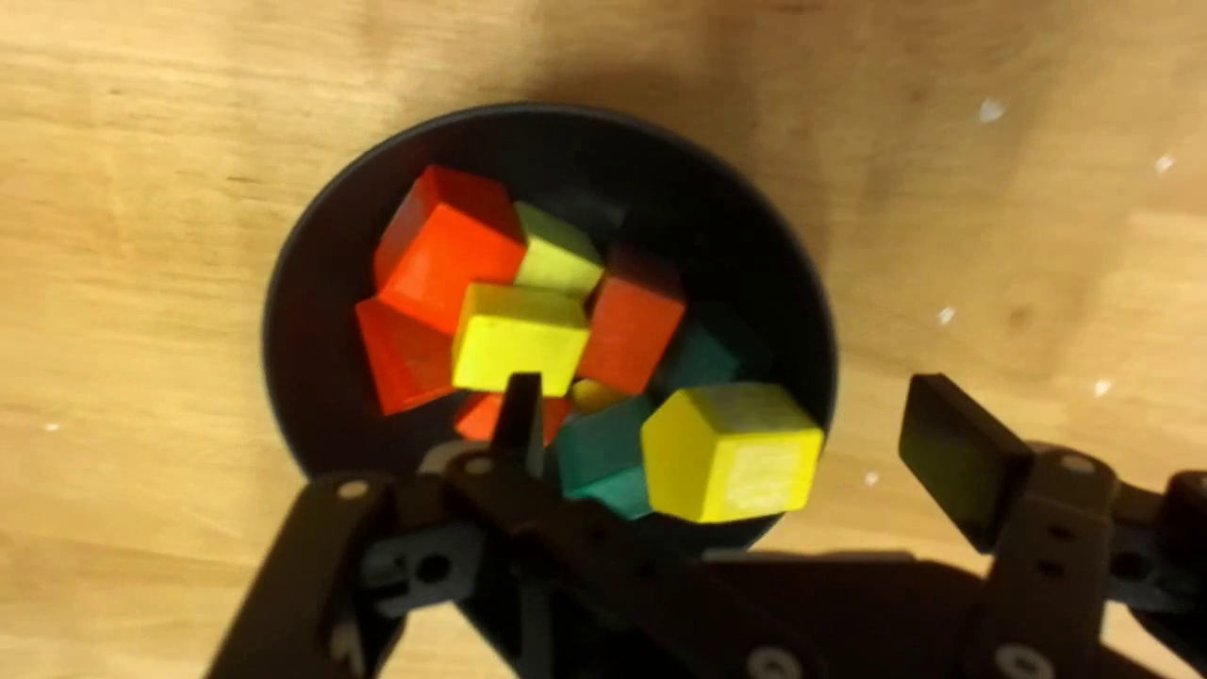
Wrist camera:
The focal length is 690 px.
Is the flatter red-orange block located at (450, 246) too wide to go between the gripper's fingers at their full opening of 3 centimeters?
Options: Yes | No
Yes
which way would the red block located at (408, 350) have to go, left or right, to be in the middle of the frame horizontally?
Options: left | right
right
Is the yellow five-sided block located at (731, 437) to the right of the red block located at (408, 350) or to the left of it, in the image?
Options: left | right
right
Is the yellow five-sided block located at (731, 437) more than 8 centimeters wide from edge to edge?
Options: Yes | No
No
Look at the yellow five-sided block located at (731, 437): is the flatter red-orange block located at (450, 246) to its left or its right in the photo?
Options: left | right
left
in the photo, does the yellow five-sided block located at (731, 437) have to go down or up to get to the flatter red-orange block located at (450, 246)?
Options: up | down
up
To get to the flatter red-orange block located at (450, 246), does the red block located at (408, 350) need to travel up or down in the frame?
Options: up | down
up
